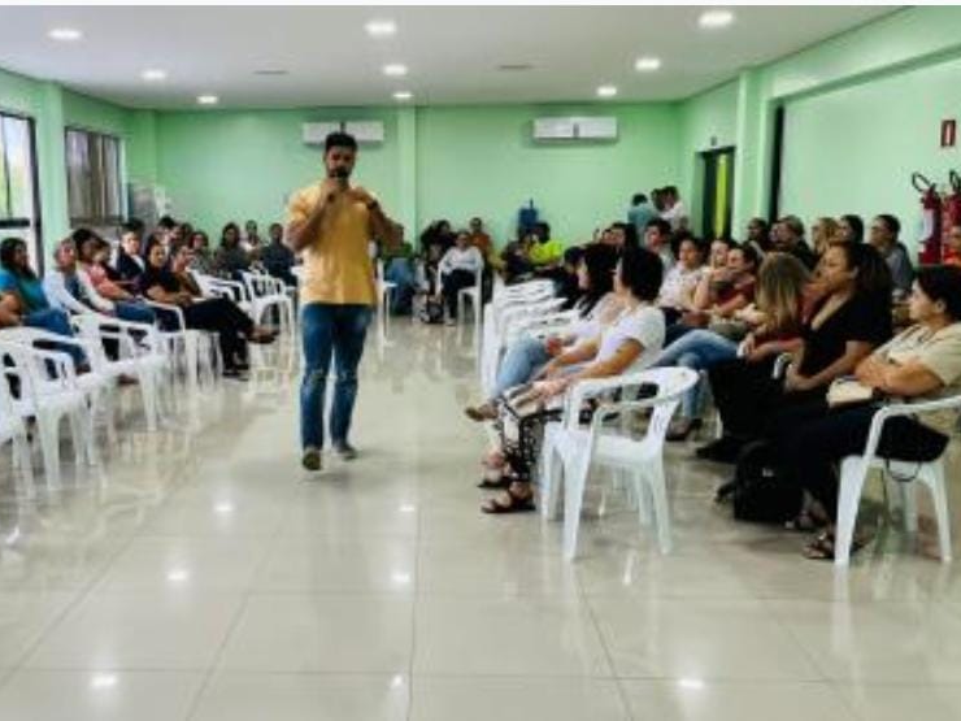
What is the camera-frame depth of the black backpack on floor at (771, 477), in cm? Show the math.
Edges: (767, 440), (767, 523)
Physical span parallel to the image plane ≈ 30.9 cm
Span in the image = 523 - 440 = 83 px
Focal length ≈ 980 px
Distance from the camera = focal length * physical span / span in the image = 980 * 30.9 / 83 = 364.8 cm
